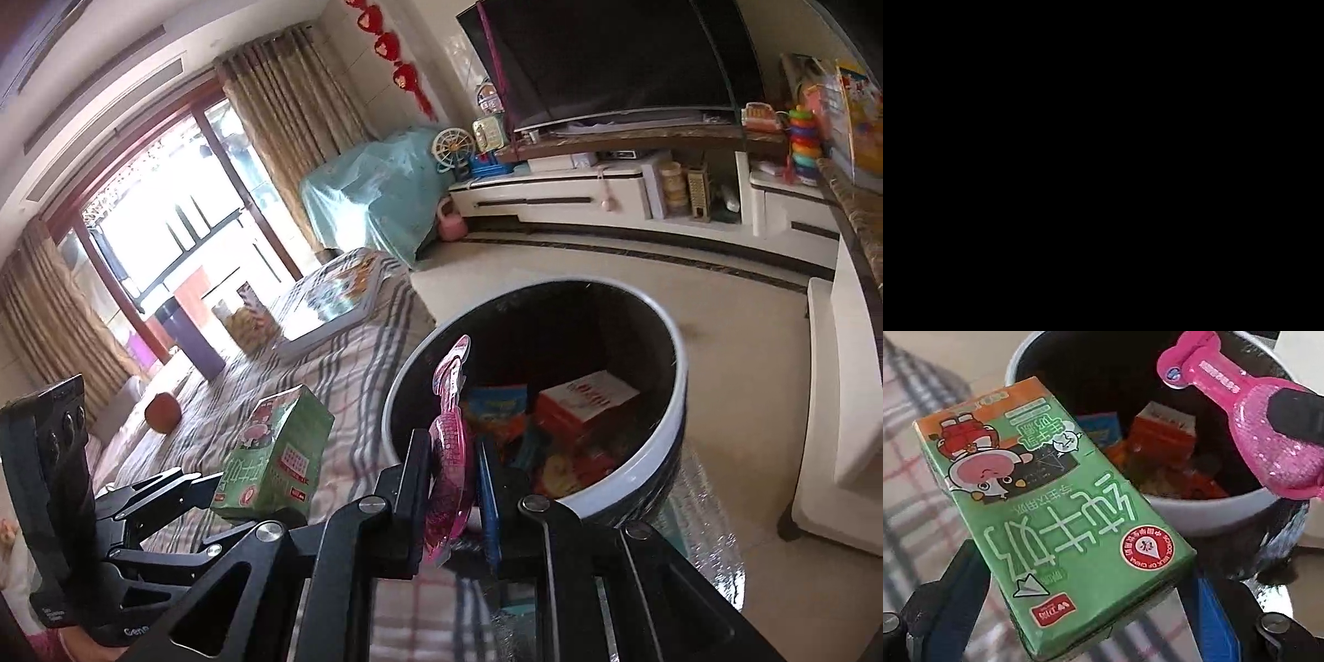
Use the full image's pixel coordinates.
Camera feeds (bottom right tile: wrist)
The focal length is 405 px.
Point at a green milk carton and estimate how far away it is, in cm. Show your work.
Location: (1060, 511)
Edges: (977, 546), (1119, 471)
Size in the image = √((1119 - 977)² + (546 - 471)²) = 161 px
Physical size ≈ 4.2 cm
Distance from the camera = focal length · physical size / size in the image = 405 · 4.2 / 161 = 10.6 cm
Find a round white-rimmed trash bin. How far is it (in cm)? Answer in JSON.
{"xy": [1034, 340], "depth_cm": 27.0}
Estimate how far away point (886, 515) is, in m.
0.187
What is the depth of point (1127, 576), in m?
0.091
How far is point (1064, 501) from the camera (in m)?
0.103
